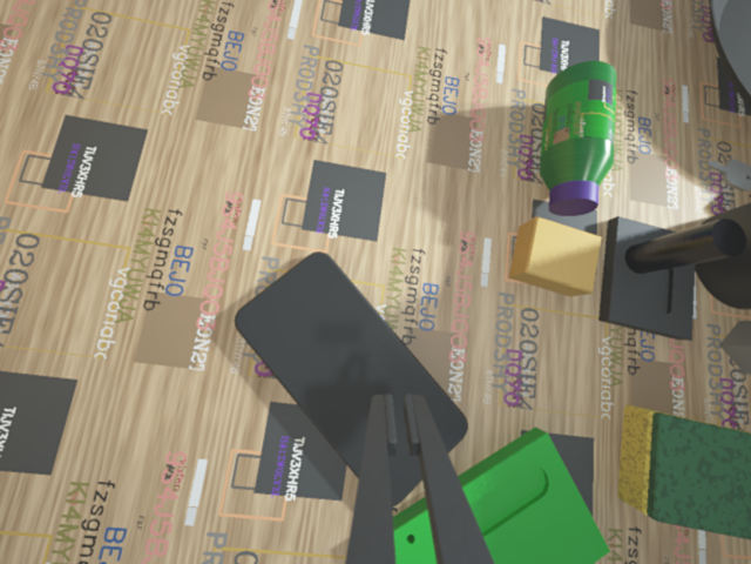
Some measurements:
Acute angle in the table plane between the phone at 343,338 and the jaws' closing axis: 49 degrees
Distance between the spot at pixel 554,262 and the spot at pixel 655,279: 3.6 inches
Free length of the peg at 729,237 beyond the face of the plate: 2.2 inches
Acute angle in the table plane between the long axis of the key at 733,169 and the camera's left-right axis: 20 degrees
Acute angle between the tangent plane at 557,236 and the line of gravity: 90 degrees
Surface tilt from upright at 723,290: 4 degrees
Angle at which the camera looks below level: 79 degrees
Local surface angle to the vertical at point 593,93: 75 degrees
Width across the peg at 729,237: 0.9 inches
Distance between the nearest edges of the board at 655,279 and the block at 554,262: 0.9 inches
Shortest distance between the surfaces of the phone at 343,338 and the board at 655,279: 5.0 inches
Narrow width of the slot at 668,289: 0.3 inches
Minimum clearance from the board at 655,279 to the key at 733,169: 2.8 inches
